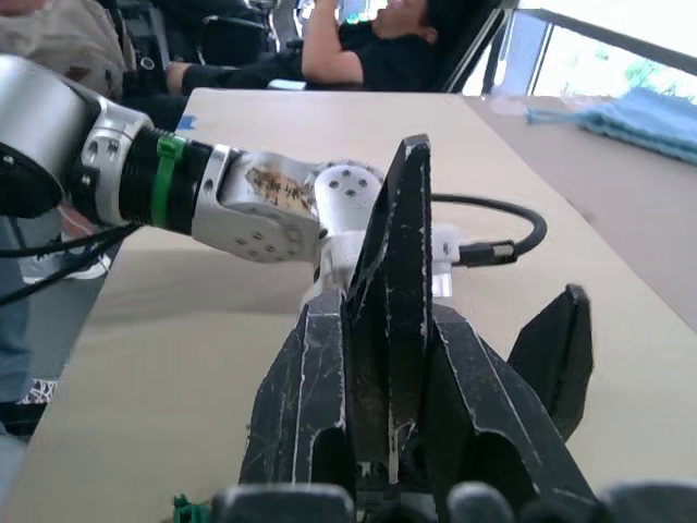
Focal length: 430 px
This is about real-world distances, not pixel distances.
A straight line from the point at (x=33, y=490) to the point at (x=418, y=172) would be 22.6 centimetres long.
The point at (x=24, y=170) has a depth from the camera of 20.4 centimetres.
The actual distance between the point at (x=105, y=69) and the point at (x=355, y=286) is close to 133.4 centimetres.
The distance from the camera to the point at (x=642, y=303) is 31.1 centimetres.
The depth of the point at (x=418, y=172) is 7.4 centimetres.
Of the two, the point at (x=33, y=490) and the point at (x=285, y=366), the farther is the point at (x=33, y=490).
